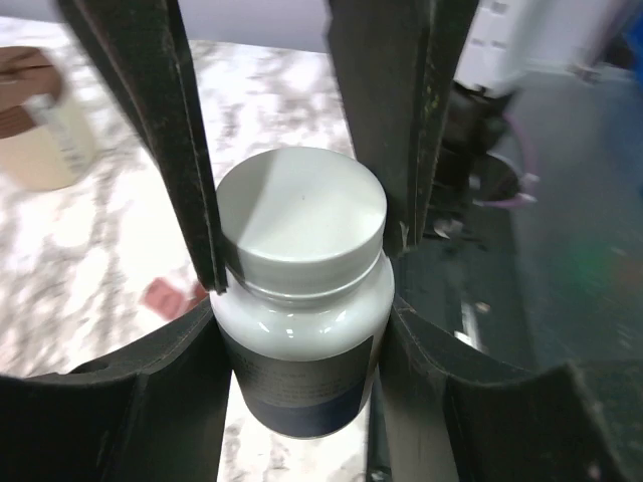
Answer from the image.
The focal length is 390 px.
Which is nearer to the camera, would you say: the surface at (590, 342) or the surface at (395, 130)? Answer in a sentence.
That would be the surface at (395, 130).
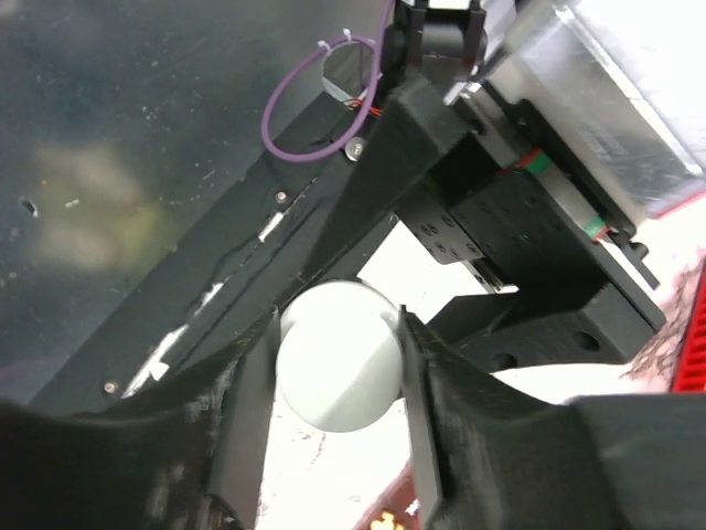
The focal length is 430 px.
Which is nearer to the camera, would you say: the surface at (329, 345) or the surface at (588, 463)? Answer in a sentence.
That would be the surface at (588, 463).
